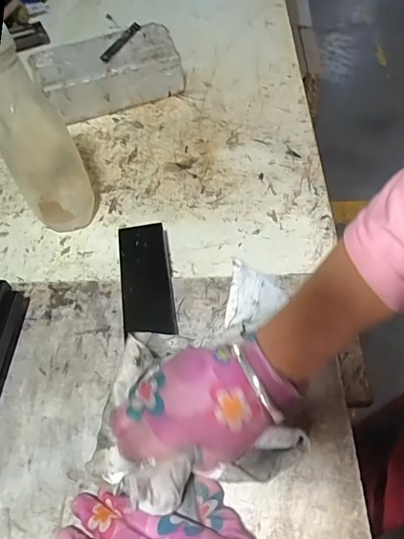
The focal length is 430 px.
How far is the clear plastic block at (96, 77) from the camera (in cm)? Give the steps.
Edges: (42, 90), (179, 54)
Physical size ≈ 21.2 cm
Apparent size = √((179 − 42)² + (90 − 54)²) = 142 px
Depth = focal length × physical size / apparent size = 430 × 21.2 / 142 = 64.2 cm
